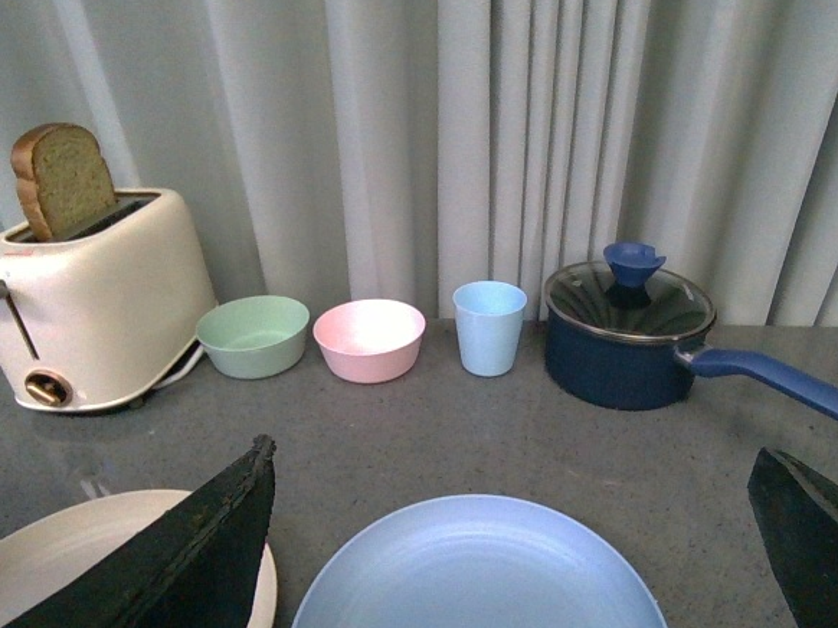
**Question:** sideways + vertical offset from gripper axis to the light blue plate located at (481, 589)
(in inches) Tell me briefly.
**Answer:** You'd move 0.2 in right and 10.7 in down.

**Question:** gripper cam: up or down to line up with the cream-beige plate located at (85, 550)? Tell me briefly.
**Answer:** The gripper should go down.

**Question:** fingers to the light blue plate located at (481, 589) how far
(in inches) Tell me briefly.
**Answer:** 12.6 in from the fingertips.

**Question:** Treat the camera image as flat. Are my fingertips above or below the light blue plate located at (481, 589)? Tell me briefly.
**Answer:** The fingertips appear above the light blue plate located at (481, 589) in the camera image.

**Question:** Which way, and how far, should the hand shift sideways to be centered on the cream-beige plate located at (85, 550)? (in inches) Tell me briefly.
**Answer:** Just about 10.7 in left.

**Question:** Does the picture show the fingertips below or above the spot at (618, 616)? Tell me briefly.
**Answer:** The fingertips appear above the spot at (618, 616) in the picture.

